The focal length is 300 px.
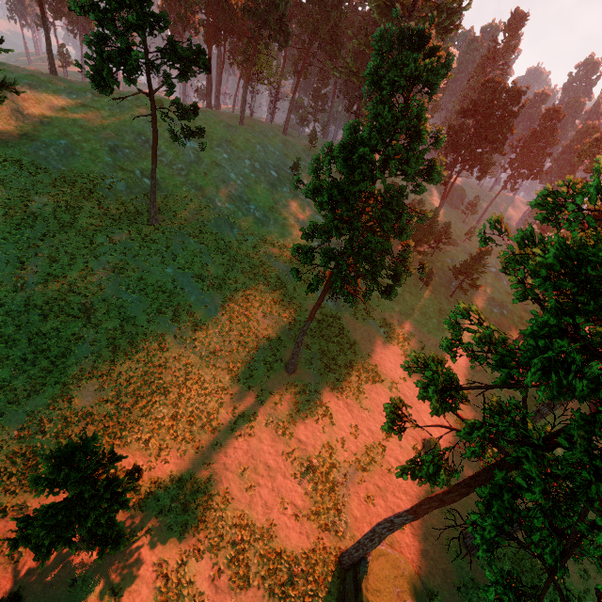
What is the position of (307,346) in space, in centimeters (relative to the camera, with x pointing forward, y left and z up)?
(2983, -61, -452)

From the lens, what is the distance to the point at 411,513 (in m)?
14.4

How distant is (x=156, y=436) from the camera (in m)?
20.8

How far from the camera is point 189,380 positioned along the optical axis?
78.7 ft

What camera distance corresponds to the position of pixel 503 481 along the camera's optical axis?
777 centimetres

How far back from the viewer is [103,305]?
24844 millimetres

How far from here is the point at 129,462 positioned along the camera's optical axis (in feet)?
63.2

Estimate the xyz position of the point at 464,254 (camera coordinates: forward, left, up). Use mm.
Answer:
(54094, -29329, 8368)

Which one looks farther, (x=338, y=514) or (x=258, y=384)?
(x=258, y=384)

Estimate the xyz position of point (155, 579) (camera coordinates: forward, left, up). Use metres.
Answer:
(15.29, 7.38, -14.17)

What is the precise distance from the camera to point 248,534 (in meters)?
18.2

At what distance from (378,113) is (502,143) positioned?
47154 mm

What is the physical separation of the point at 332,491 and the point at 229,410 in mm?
9533

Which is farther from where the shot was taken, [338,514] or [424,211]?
[338,514]

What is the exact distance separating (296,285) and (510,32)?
73085 millimetres

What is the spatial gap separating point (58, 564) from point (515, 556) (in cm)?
2849

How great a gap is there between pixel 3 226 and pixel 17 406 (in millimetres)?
14886

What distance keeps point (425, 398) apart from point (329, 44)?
67.9 meters

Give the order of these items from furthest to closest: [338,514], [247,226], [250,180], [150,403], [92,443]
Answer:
[250,180]
[247,226]
[150,403]
[338,514]
[92,443]

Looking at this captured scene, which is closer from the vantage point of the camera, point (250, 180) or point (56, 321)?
point (56, 321)

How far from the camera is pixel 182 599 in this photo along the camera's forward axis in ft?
49.8

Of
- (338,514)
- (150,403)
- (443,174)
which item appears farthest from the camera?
(150,403)

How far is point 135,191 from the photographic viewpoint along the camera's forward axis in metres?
33.0
